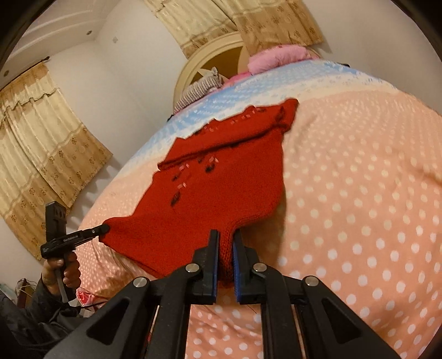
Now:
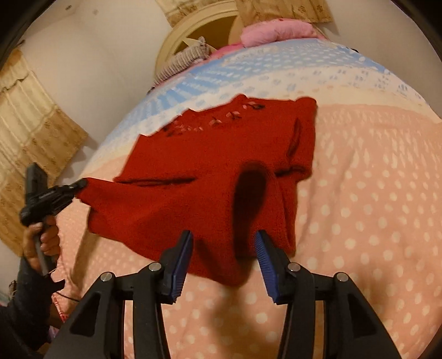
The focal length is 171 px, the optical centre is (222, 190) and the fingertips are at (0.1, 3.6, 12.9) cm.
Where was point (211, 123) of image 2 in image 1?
[231, 123]
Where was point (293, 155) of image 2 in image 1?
[279, 121]
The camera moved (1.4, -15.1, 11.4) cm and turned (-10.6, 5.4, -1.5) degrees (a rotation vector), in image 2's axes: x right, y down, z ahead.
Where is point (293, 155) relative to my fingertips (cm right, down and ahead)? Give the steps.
Match in image 1: (279, 121)
Lens distortion: too large to triangulate
Depth by eye ≈ 16.9 cm
Right of the camera ≈ 7.6 cm
Down from the camera ≈ -3.7 cm
Offset = (right, down, depth) - fingertips = (7.6, -3.7, 16.9) - (0.1, 3.6, 12.9) = (7.5, -7.3, 4.0) cm
Would the fingertips close on that exact spot? no
